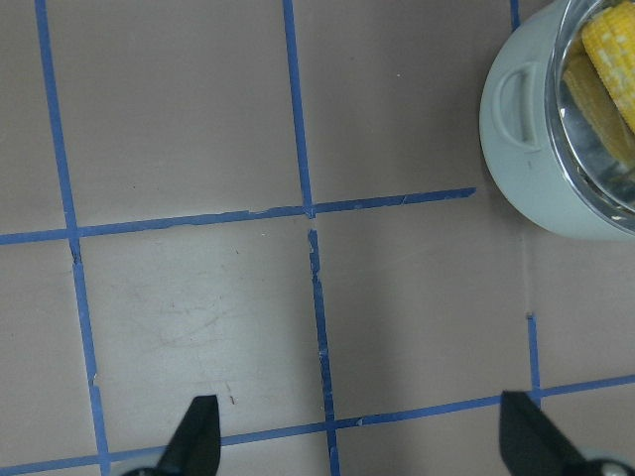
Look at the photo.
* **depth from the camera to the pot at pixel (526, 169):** 413 millimeters
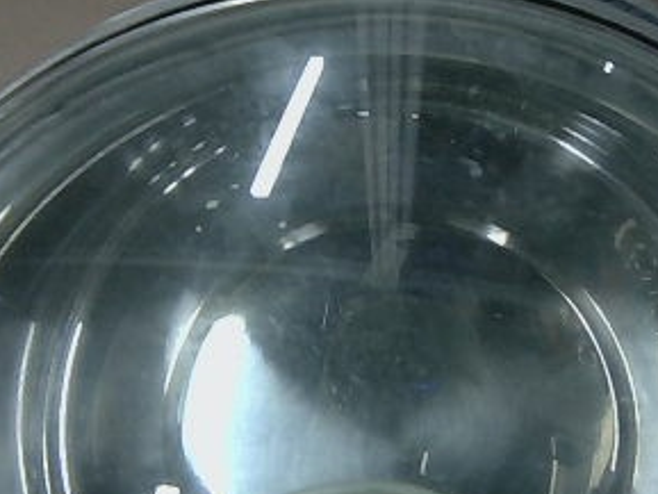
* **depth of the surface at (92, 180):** 219 millimeters
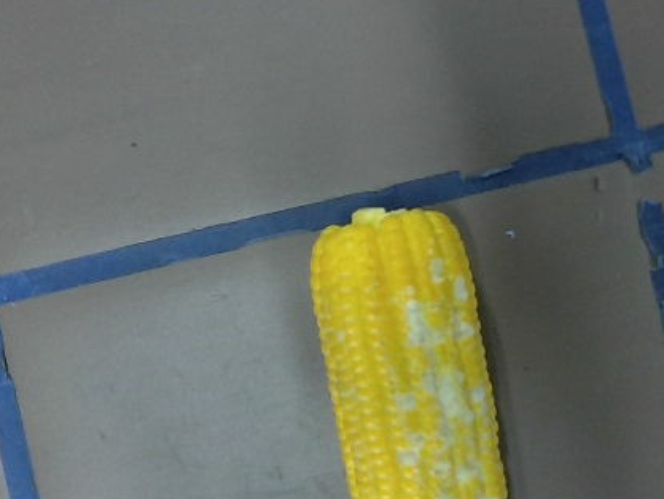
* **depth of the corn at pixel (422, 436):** 218 millimeters
